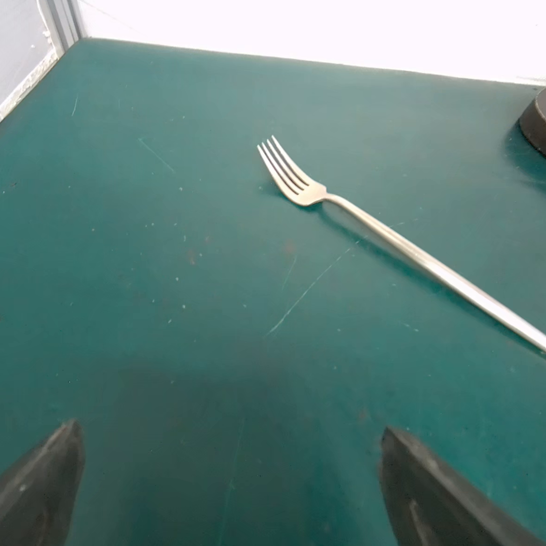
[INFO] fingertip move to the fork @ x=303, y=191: right by 0.051 metres, up by 0.035 metres, forward by 0.164 metres
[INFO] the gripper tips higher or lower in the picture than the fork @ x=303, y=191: lower
